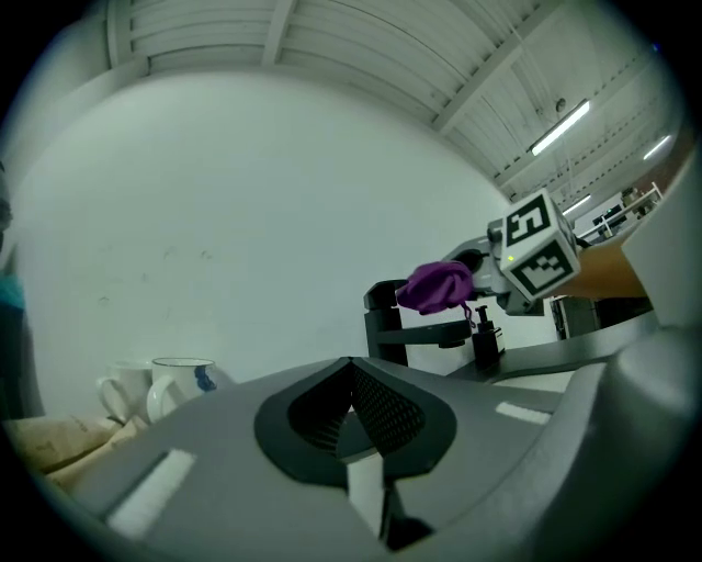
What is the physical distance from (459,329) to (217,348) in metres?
0.283

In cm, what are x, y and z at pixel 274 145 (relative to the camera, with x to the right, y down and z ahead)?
(-20.8, -36.2, 35.5)

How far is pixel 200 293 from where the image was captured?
0.192 metres

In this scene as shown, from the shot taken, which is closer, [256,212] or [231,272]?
[231,272]

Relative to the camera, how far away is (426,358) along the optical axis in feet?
1.017

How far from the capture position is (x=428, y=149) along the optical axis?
89.6cm

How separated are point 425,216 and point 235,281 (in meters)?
0.543

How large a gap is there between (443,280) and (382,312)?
0.090 m

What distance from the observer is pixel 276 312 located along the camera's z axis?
0.231m

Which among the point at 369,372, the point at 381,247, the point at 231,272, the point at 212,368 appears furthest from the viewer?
the point at 381,247

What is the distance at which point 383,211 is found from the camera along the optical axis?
1.363 feet

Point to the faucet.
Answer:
[386, 327]

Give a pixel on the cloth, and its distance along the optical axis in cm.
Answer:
(437, 287), 18.9 cm

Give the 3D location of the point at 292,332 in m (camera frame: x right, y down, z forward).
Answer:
(-0.087, 0.080, 0.230)

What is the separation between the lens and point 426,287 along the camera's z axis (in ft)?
0.633

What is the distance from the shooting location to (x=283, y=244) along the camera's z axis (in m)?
0.274

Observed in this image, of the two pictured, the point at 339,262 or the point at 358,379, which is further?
the point at 339,262

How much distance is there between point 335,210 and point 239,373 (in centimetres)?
34.6

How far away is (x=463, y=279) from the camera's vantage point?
183mm
